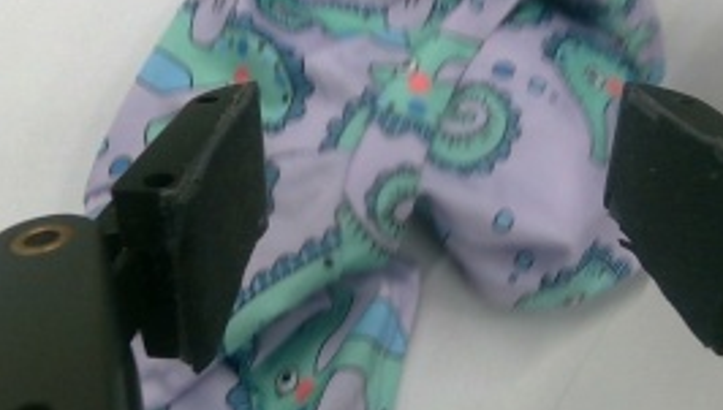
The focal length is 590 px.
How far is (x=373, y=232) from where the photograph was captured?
0.588 feet

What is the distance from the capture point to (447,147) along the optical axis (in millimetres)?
190

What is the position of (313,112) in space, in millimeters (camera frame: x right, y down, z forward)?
(-15, -30, 194)

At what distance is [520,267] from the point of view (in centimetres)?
19.3

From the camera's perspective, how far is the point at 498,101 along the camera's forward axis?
7.98 inches

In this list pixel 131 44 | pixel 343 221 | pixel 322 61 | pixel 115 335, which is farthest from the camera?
pixel 131 44

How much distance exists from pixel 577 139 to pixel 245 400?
0.140 meters

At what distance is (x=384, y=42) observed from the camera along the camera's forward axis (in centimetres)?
21.3

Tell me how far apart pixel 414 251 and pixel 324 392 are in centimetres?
7.5

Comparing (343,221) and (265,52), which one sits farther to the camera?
(265,52)

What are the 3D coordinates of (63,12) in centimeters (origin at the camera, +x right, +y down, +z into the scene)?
(-13.1, -8.5, 26.5)

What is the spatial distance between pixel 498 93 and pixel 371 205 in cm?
6.5

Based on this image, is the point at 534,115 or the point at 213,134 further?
the point at 534,115

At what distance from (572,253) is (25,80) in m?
0.223

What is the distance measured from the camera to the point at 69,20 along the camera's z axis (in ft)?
0.863

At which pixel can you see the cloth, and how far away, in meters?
(422, 169), 0.184 meters

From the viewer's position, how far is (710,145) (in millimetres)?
82

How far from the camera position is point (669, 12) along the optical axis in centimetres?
31.7
